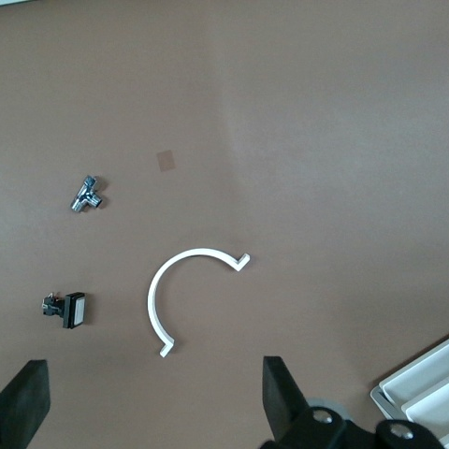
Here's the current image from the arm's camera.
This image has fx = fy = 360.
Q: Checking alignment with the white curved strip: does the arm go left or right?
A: right
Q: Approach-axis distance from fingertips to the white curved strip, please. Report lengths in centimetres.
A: 38.4cm
